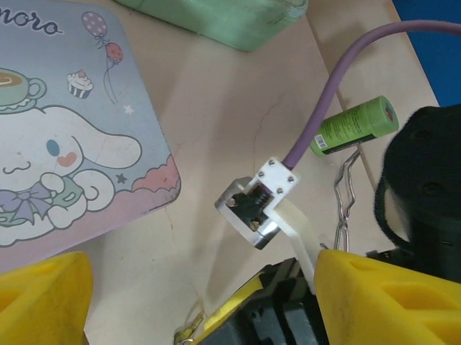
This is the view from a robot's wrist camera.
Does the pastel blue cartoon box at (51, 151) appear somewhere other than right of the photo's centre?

Yes.

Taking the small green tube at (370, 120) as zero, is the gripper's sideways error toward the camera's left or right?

Left.

